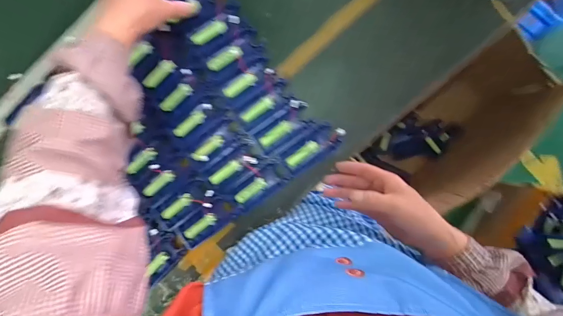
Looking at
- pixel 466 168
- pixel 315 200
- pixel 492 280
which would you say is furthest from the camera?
pixel 466 168

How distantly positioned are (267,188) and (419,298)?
0.829 feet

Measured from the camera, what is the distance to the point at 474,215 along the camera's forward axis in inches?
40.51

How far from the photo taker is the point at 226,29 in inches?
17.57

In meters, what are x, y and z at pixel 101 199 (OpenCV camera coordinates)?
(-0.165, 0.038, 0.275)

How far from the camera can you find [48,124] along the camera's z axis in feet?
0.910

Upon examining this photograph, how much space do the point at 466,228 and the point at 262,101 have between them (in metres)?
0.982

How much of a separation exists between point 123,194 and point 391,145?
0.729 metres

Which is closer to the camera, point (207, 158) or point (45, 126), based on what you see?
point (45, 126)

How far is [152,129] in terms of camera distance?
465 mm

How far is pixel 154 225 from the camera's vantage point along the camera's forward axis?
469mm

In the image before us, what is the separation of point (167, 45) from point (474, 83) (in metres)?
0.773

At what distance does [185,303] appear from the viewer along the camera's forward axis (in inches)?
10.95

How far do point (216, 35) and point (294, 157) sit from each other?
216 millimetres

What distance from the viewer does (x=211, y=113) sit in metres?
0.456

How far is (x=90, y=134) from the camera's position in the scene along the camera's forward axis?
11.34 inches

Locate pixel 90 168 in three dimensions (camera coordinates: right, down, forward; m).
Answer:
(-0.181, 0.010, 0.286)

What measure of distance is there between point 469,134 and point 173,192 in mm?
671

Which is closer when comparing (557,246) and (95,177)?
(95,177)

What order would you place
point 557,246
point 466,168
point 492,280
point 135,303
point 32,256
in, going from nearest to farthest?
point 32,256 → point 135,303 → point 492,280 → point 466,168 → point 557,246

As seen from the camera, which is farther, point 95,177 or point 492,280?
point 492,280

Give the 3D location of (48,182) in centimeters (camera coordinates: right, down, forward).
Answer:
(-20.1, 2.2, 26.0)

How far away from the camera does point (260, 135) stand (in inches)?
17.63
